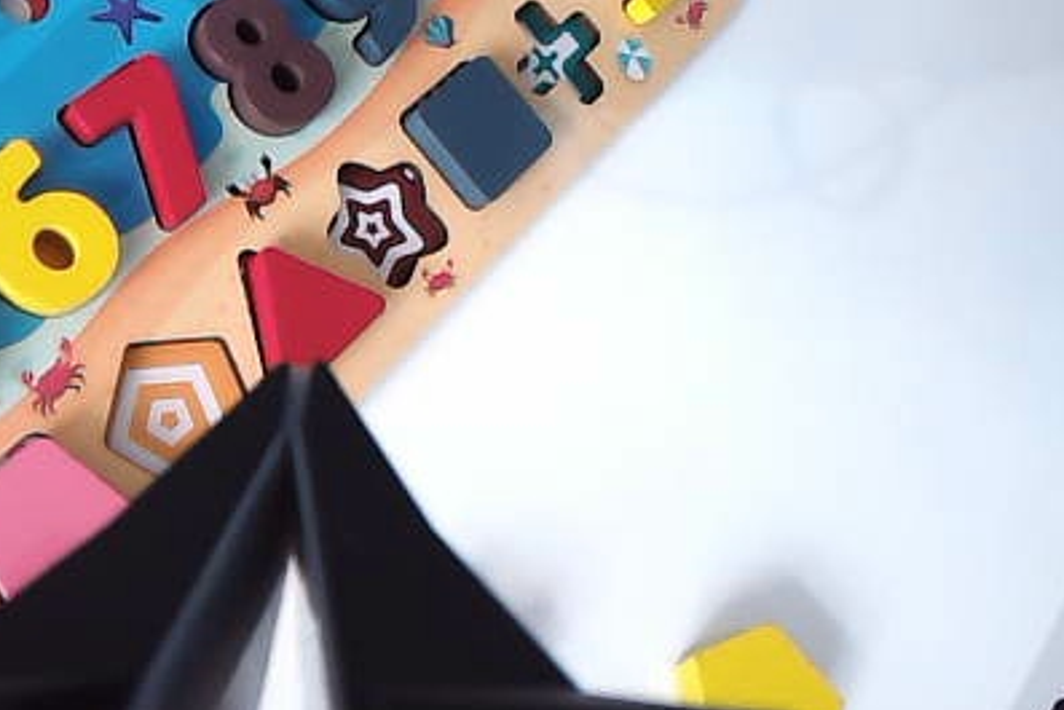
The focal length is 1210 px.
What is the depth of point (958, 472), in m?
0.35
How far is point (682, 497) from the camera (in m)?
0.32
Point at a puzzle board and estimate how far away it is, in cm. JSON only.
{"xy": [156, 71], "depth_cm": 31.3}
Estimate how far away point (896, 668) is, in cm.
32.4
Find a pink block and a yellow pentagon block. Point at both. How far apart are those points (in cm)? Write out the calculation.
Pink block: at (36, 505), depth ≈ 27.1 cm
Yellow pentagon block: at (757, 668), depth ≈ 30.1 cm
Offset across the image ≈ 17.6 cm
Depth offset = 30.1 − 27.1 = 3.0 cm
Straight-line distance = √(offset across the image² + depth offset²) = √(17.6² + 3.0²) = 17.9 cm
